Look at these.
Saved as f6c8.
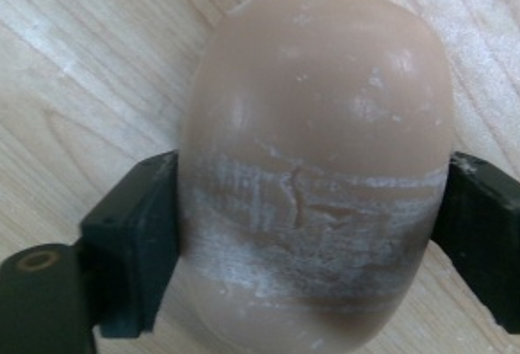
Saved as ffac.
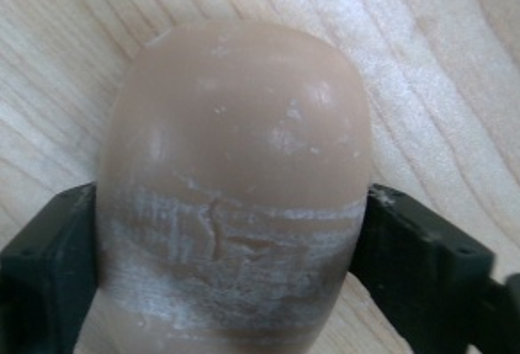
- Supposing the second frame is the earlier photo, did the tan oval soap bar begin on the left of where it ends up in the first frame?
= yes
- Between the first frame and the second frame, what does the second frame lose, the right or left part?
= left
